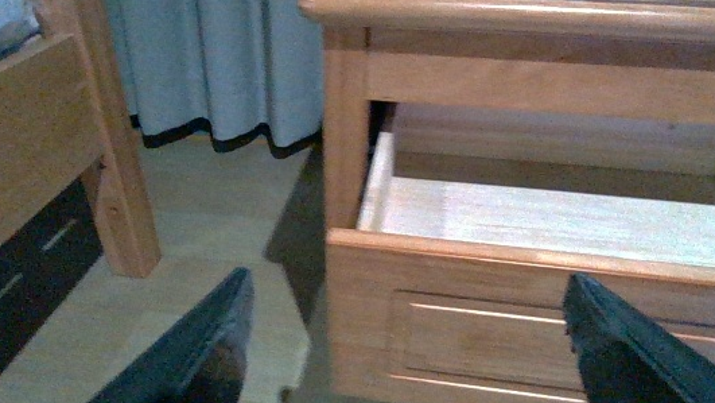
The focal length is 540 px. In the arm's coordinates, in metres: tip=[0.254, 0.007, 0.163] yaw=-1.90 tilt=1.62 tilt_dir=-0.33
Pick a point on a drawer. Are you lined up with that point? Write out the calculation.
Drawer: pixel (490, 204)
Where the gripper would land if lowered vertically: below the picture
Gap right in the picture ≈ 0.124 m
Gap up in the picture ≈ 0.372 m
Picture right, in the arm's axes = (cos(yaw), sin(yaw)) = (cos(-1.90), sin(-1.90)) = (-0.323, -0.946)
Picture up, in the arm's axes = (-sin(yaw), cos(yaw)) = (0.946, -0.323)
Move = gap right * picture right + gap up * picture up = 0.124 * (-0.323, -0.946) + 0.372 * (0.946, -0.323) = (0.312, -0.237) m
New position = tip + move = (0.254, 0.007) + (0.312, -0.237) = (0.566, -0.230) m
Distance to move = sqrt(0.312^2 + (-0.237)^2) = 0.392 m
Lined up (within 0.02 m)? 0.392 >= 0.02, so no
